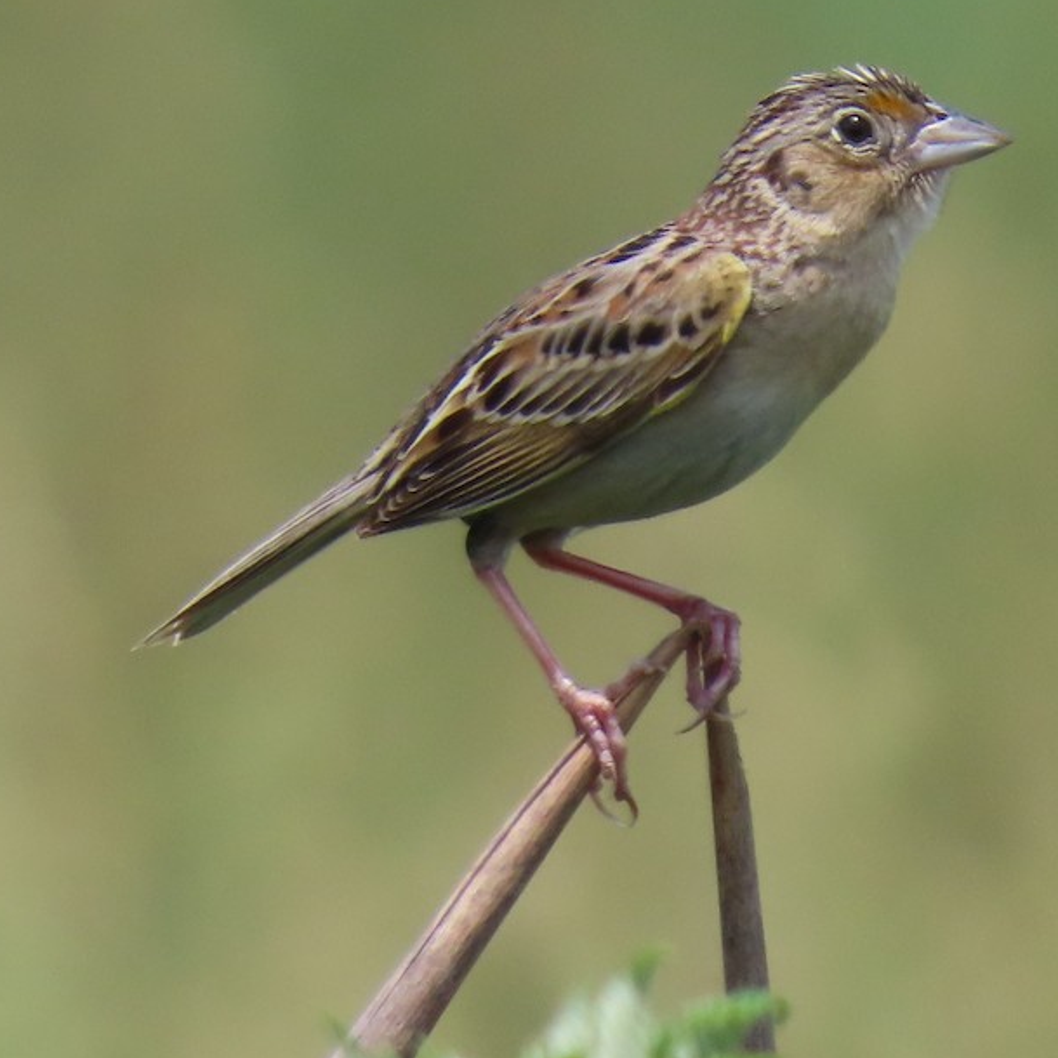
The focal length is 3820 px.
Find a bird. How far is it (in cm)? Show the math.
Position in the image: (655, 377)
Opposite edges: (141, 640), (949, 110)
Span in the image = sqrt((949 - 141)^2 + (640 - 110)^2) = 966 px
Physical span: about 11.3 cm
Depth = focal length * physical span / span in the image = 3820 * 11.3 / 966 = 44.7 cm
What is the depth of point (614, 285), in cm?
46.3
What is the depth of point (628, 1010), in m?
0.21
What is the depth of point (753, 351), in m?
0.45
